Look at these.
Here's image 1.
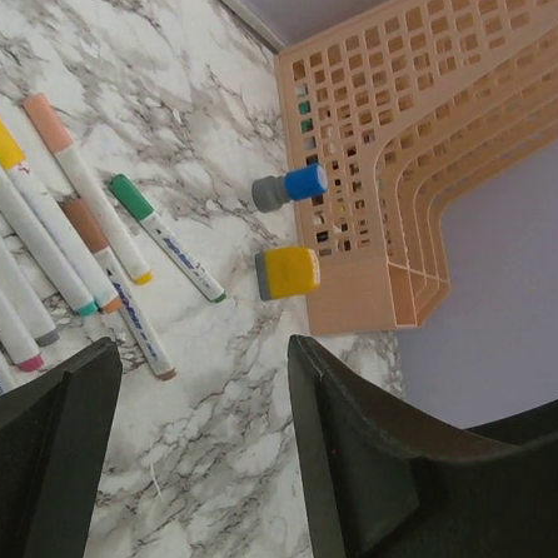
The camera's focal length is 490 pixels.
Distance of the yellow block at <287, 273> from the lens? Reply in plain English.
Roughly 42.3 cm from the viewpoint.
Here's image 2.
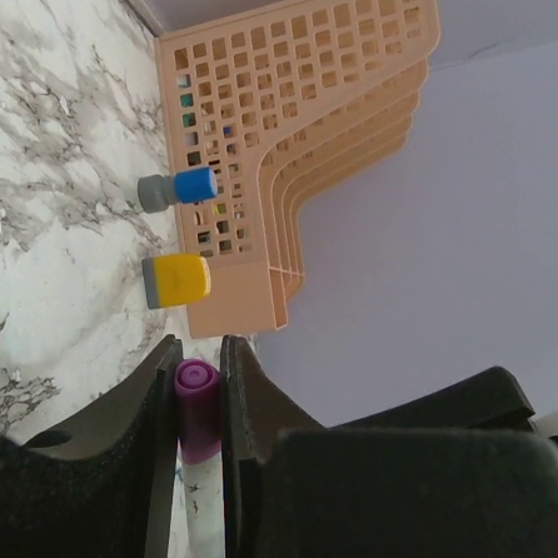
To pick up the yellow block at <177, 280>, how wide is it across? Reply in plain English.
Around 5.4 cm across.
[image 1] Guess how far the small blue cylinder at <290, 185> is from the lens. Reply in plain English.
Approximately 43.7 cm.
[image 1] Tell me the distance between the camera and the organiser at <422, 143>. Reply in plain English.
Around 53.7 cm.
